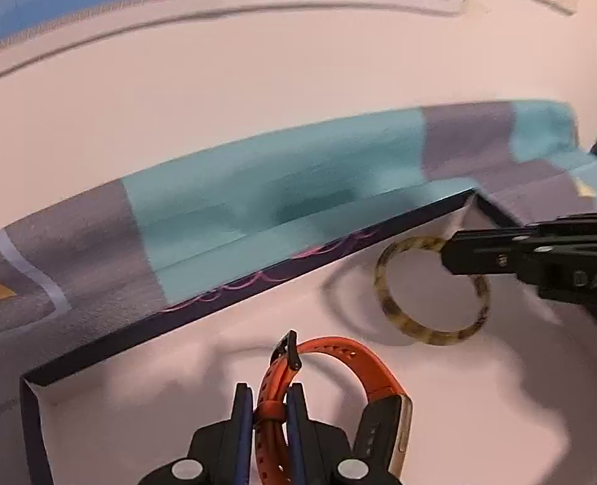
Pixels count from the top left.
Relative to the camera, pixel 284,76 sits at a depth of 25 cm.
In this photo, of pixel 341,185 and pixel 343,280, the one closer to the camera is pixel 343,280.
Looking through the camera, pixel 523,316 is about 21 cm away.
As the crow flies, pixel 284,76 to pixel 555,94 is 46 cm.
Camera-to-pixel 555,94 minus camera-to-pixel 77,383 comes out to 30 cm.
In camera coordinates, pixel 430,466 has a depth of 14 cm.
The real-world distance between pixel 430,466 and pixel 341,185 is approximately 22 cm.
